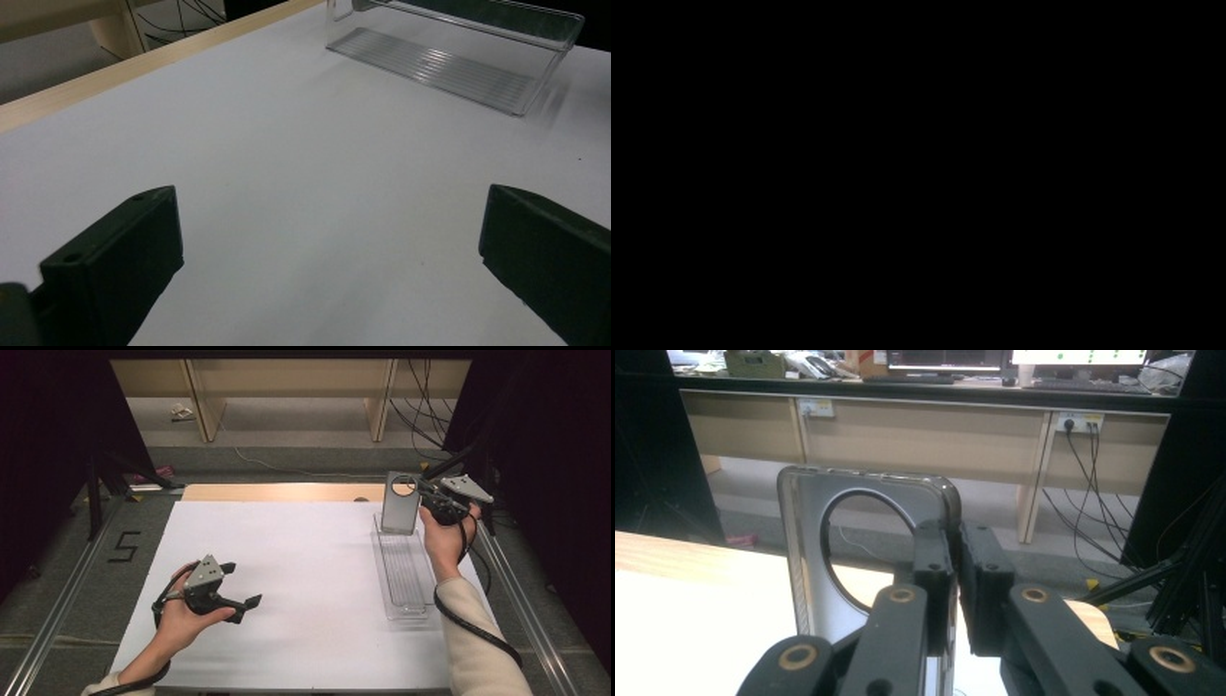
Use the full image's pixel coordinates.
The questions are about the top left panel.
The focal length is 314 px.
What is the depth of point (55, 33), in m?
2.015
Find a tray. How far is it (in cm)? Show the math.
Location: (463, 43)
Edges: (327, 21), (556, 67)
Size in pixels = sqrt((556 - 327)**2 + (67 - 21)**2) = 234 px
True size ~ 25.2 cm
Distance from the camera = focal length * true size / size in pixels = 314 * 25.2 / 234 = 33.8 cm
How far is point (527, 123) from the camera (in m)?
0.319
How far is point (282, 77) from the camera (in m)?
0.370
